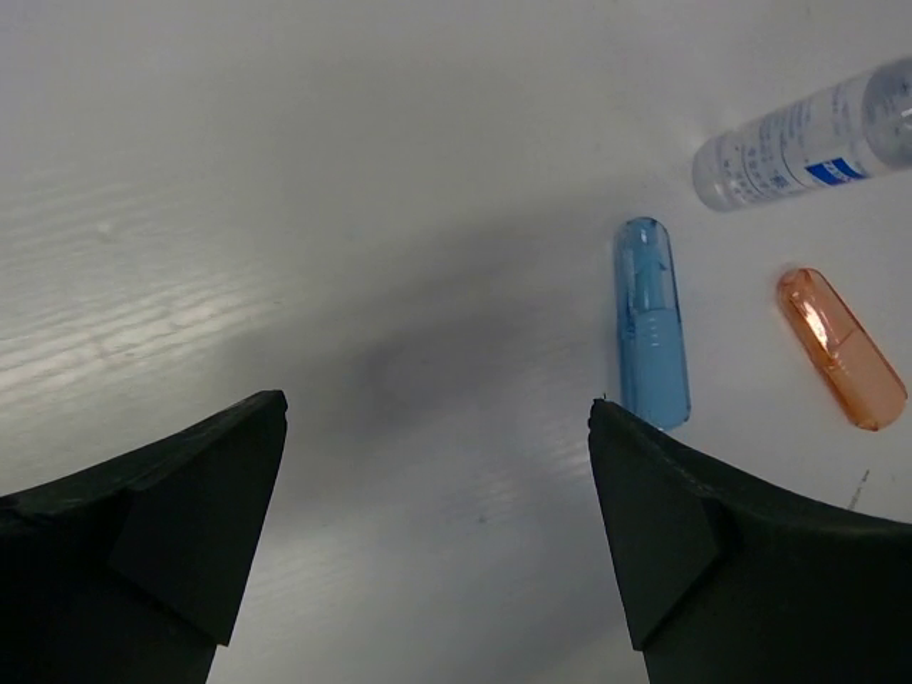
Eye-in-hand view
The orange pen measures 2.5 centimeters across.
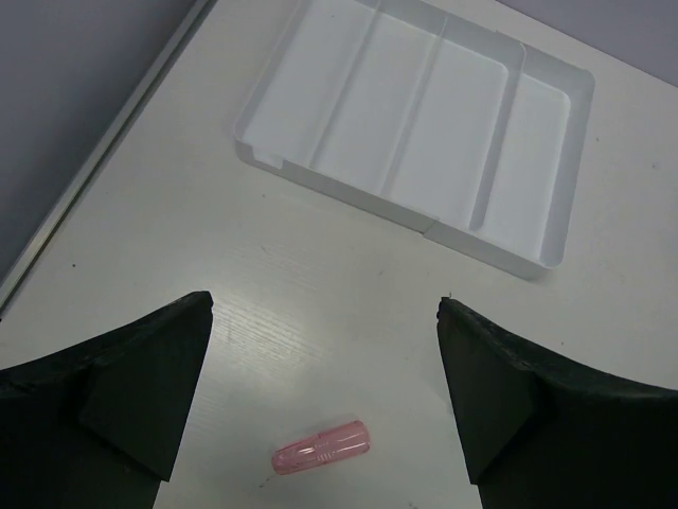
The pink stub measures 2.5 centimeters across.
